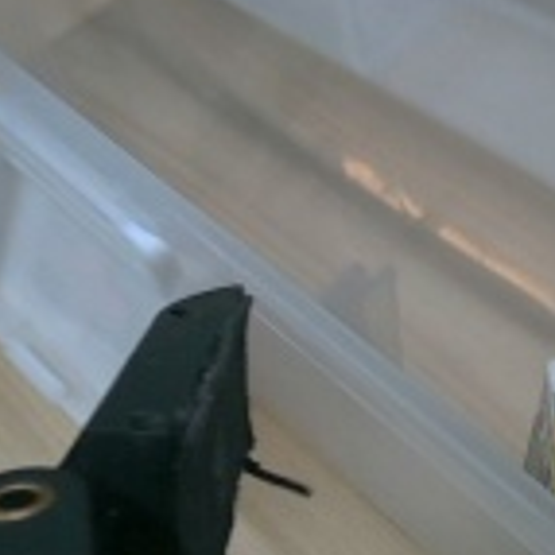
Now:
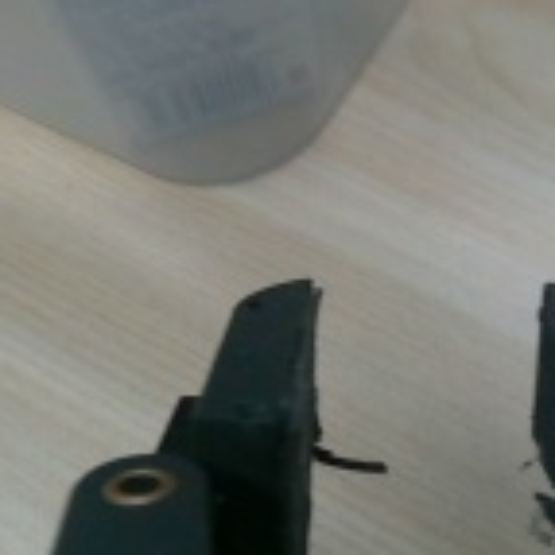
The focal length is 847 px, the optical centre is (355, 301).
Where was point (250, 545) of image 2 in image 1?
on the gripper
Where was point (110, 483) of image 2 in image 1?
on the gripper
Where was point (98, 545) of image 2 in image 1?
on the gripper
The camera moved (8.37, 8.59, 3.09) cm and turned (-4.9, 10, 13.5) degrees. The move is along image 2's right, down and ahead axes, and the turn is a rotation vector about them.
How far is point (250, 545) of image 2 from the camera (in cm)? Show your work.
Match in image 1: it moves with the camera, so can't triangulate
Estimated depth ≈ 7.5 cm
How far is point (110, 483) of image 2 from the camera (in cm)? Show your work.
Match in image 1: it moves with the camera, so can't triangulate
Estimated depth ≈ 6.9 cm
